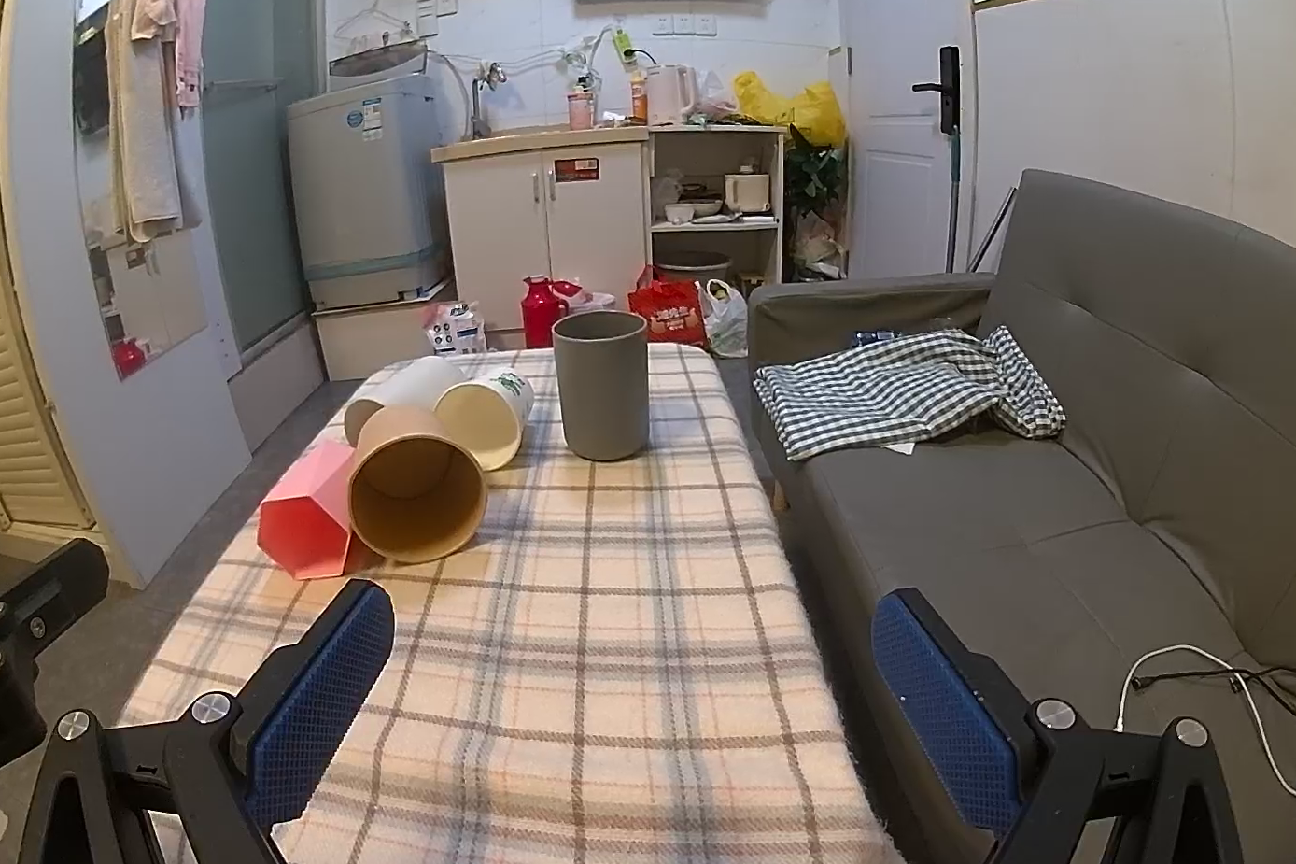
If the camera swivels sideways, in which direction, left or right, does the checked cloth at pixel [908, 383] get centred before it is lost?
right

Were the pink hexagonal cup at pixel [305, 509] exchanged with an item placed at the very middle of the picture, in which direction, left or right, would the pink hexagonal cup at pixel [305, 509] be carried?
right

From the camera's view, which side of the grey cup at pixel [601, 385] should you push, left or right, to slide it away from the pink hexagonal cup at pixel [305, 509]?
left

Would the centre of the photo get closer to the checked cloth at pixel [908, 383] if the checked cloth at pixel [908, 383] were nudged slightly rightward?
no

